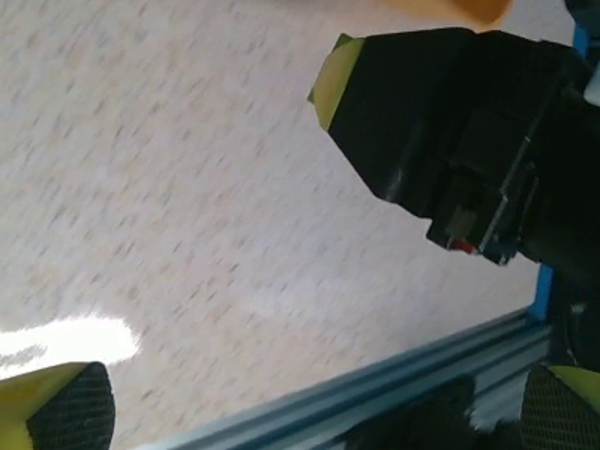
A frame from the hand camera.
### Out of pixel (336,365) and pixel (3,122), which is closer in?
pixel (3,122)

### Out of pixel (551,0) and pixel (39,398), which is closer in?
pixel (39,398)

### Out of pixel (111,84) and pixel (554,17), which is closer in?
pixel (111,84)

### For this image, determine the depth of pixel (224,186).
34 centimetres

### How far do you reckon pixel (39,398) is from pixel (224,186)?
27 centimetres

